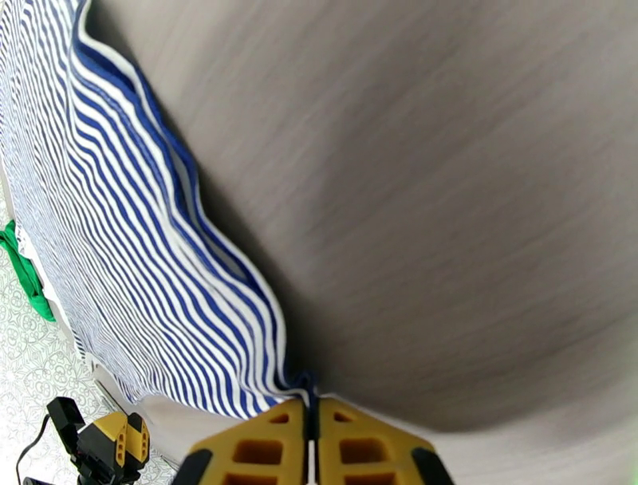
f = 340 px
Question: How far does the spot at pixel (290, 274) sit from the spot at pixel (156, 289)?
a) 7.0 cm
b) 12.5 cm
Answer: a

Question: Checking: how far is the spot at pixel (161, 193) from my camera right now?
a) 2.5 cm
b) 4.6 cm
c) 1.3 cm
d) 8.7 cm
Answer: d

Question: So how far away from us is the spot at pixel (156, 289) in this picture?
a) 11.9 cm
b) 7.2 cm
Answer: a

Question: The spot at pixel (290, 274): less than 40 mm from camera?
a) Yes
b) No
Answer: b

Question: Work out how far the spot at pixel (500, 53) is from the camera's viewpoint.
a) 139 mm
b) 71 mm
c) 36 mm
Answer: c

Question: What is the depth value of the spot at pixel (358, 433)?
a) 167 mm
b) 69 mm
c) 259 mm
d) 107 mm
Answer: b

